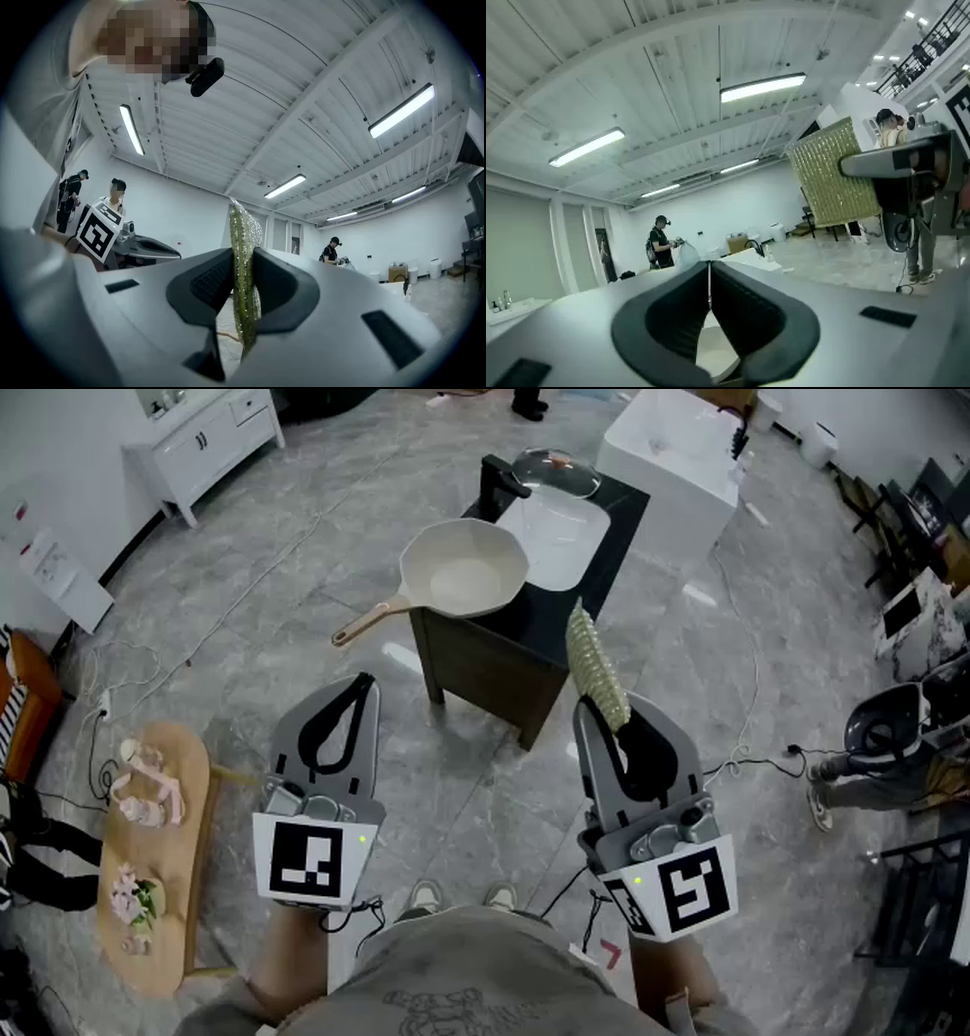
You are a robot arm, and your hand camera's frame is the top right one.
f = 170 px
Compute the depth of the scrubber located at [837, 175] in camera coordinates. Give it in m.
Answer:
0.19 m
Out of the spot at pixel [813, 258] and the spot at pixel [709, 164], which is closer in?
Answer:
the spot at pixel [813, 258]
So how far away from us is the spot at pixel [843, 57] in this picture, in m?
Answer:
2.01 m
